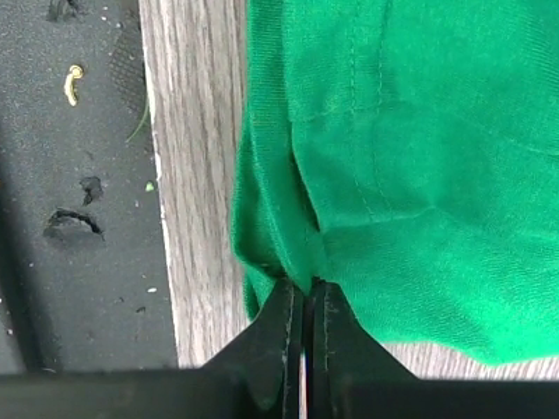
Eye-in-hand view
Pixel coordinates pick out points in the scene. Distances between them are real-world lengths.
Prompt: Now find how far the spot at pixel (x=320, y=154) is from the spot at pixel (x=243, y=273). Roughly is fine.
Response: 4 cm

Prompt: Tell me how far into the scene the spot at pixel (x=467, y=115) sits, measured from the camera. Roughly is fine.
Response: 13 cm

Prompt: If you measured straight from the spot at pixel (x=541, y=104) to the spot at pixel (x=407, y=245) with a ruler, what would you get? Roughly is fine.
Response: 5 cm

Prompt: How do the spot at pixel (x=541, y=104) and the spot at pixel (x=151, y=183) compare, which is closer to the camera?
Response: the spot at pixel (x=541, y=104)

Prompt: What depth would a depth sensor at the camera report for the spot at pixel (x=139, y=50)? Roughly is fine.
Response: 14 cm

Prompt: Is the spot at pixel (x=243, y=273) farther from the camera than the spot at pixel (x=320, y=154)? Return a boolean.
Response: true

Prompt: How far does the camera sit from the spot at pixel (x=407, y=245)? Roughly is fine.
Response: 15 cm

